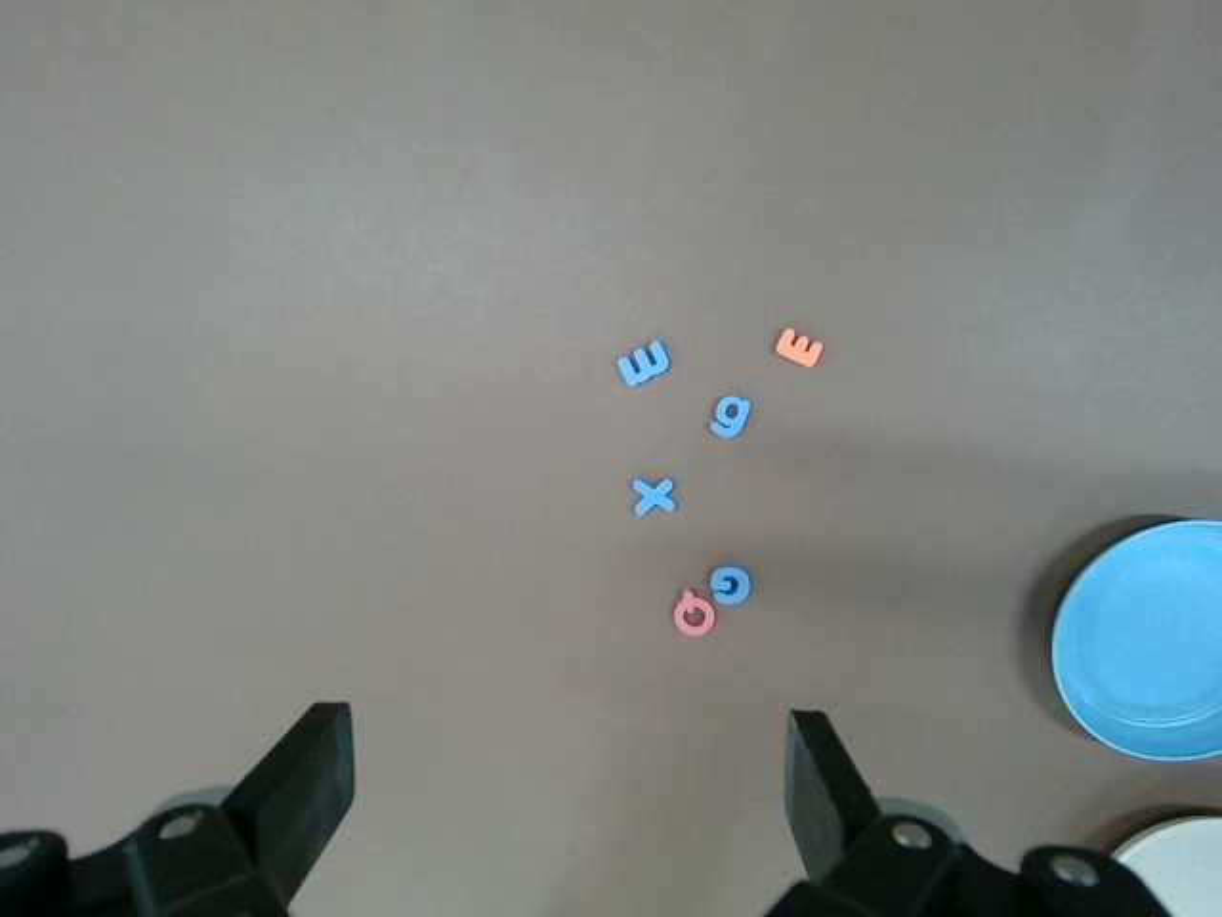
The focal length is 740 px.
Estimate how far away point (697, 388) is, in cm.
58.6
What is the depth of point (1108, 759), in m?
0.62
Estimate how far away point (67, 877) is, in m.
0.10
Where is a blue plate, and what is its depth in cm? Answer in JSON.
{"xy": [1138, 621], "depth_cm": 58.9}
